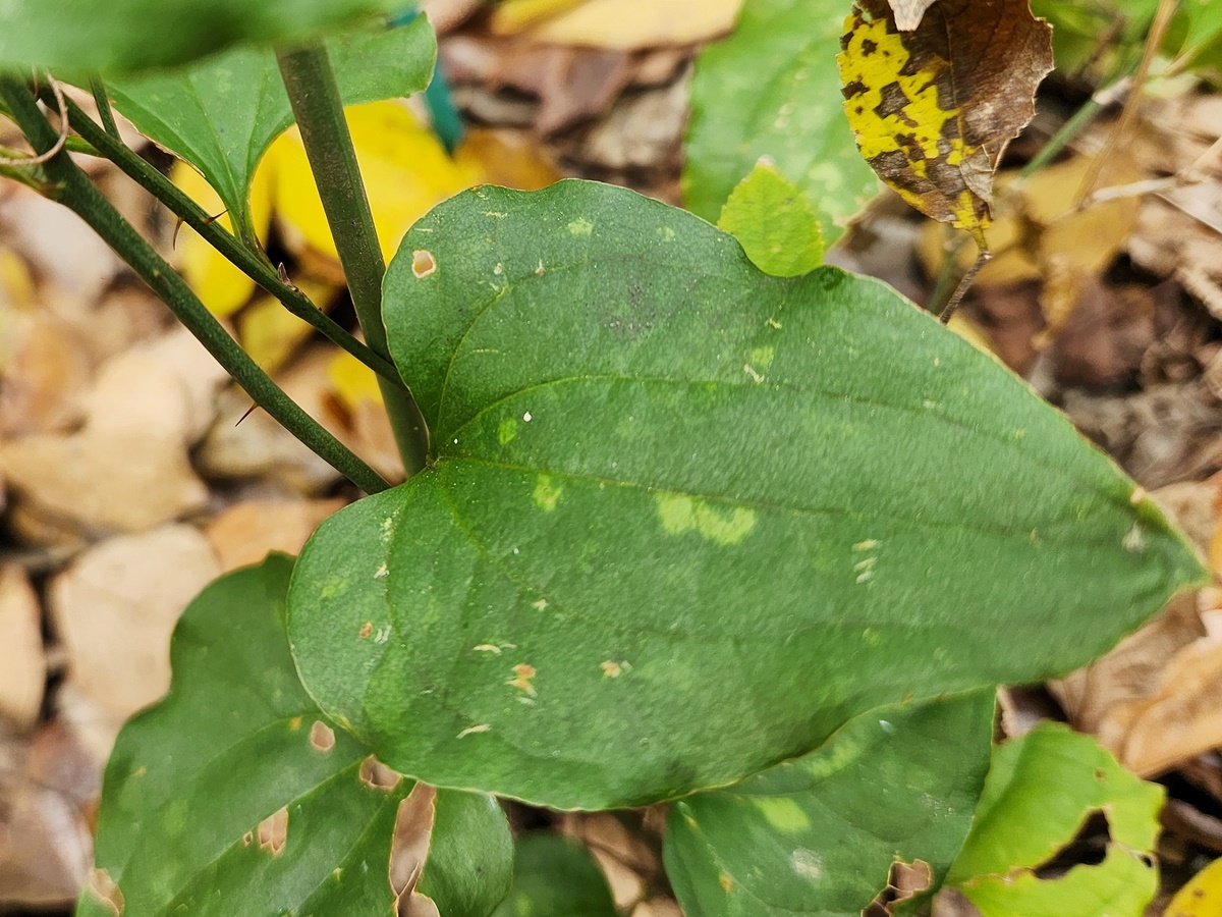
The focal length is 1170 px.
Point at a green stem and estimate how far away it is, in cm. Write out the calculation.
Location: (347, 220)
Edge pixels: (299, 48), (417, 470)
Span in pixels = sqrt((417 - 299)**2 + (470 - 48)**2) = 438 px
Real span ~ 4.4 cm
Depth = focal length * real span / span in pixels = 1170 * 4.4 / 438 = 11.8 cm
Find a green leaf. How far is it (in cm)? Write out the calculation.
Location: (692, 511)
Edge pixels: (332, 518), (1187, 548)
Span in pixels = sqrt((1187 - 332)**2 + (548 - 518)**2) = 856 px
Real span ~ 8.1 cm
Depth = focal length * real span / span in pixels = 1170 * 8.1 / 856 = 11.1 cm
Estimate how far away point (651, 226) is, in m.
0.114
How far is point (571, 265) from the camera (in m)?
0.114
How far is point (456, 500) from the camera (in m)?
0.116
